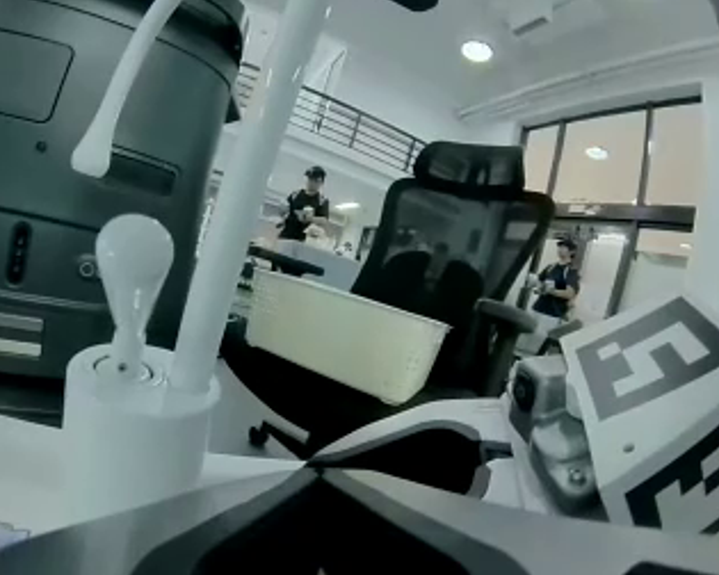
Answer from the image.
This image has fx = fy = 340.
I want to know how far point x=402, y=17 is from point x=67, y=156. Answer in inches. -> 235.5 inches.
What is the depth value of point x=67, y=156? Answer in inches. -> 13.8 inches.
Between point x=259, y=318 and point x=587, y=366, how far is it? Answer in inches. -> 21.2 inches.
How far is point x=396, y=12 located from point x=469, y=112? Answer in inches. -> 87.6 inches.
So how far away from us is point x=469, y=112 in this picture? Answer in inches. -> 234.4 inches.
Which object has the greater depth, point x=402, y=17 or point x=587, y=366? -> Point x=402, y=17.
